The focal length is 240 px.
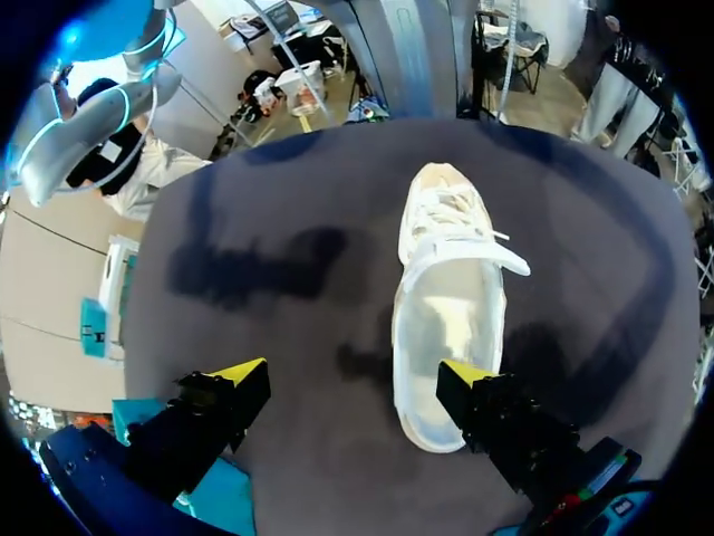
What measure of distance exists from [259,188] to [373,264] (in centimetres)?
26.8

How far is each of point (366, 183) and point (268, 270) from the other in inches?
7.60

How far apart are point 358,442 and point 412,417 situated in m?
0.15

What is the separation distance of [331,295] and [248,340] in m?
0.15

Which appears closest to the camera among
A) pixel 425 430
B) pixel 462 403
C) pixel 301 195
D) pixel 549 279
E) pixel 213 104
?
pixel 462 403

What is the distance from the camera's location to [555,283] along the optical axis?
211 mm

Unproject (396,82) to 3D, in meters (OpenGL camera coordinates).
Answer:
(0.117, 0.535, -0.491)

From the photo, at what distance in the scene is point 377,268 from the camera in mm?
287

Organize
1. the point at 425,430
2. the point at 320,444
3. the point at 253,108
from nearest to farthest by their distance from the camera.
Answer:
the point at 425,430 < the point at 320,444 < the point at 253,108

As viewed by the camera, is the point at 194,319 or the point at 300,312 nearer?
the point at 300,312

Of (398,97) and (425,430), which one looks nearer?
(425,430)

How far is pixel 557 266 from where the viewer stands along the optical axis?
214 millimetres

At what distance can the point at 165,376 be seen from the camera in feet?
1.22

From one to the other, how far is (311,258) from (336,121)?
1.55m

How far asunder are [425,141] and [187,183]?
623 millimetres

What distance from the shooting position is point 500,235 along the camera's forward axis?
0.24 m

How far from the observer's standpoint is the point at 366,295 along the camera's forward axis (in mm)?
282

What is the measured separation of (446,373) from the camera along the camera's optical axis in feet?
0.30

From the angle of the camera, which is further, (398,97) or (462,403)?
(398,97)

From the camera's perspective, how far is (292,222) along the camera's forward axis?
0.34 metres

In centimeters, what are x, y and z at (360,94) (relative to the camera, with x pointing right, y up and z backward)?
(3.0, 86.5, -90.0)

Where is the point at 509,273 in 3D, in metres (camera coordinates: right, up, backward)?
(0.182, 0.001, -0.235)

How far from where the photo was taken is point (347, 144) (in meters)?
0.36
